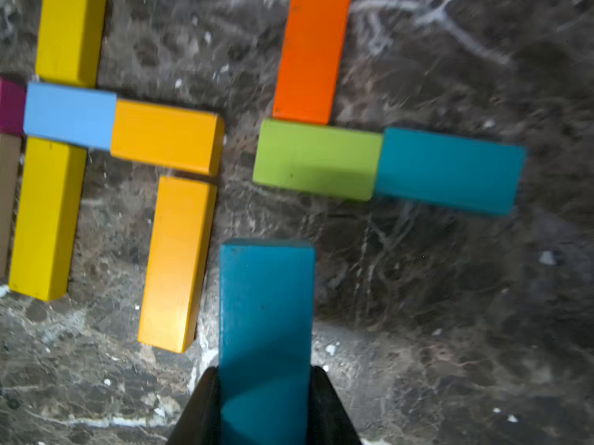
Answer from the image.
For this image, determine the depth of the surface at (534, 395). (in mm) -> Looks like 153 mm.
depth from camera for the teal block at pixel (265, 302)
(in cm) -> Somewhere near 8.1 cm.
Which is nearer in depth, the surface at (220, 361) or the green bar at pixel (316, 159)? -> The surface at (220, 361), it seems.
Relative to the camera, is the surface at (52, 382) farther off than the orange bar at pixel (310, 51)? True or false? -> True.
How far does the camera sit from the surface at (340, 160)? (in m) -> Roughly 0.137 m.
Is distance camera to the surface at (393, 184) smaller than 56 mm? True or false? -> False.
